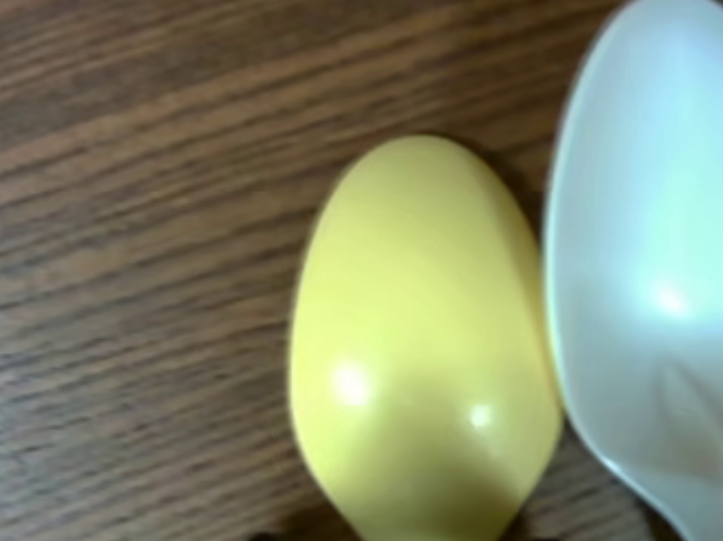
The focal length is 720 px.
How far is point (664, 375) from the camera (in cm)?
9.3
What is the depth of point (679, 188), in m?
0.09
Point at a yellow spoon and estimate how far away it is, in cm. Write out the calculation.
Pixel: (423, 397)
Edges: (298, 442), (556, 405)
Apparent span = sqrt((556 - 298)^2 + (442 - 405)^2) = 261 px
Real span: about 3.3 cm
Distance = focal length * real span / apparent span = 720 * 3.3 / 261 = 9.1 cm
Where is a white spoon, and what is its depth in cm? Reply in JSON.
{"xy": [686, 221], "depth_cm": 9.0}
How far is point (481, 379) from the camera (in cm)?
9.0
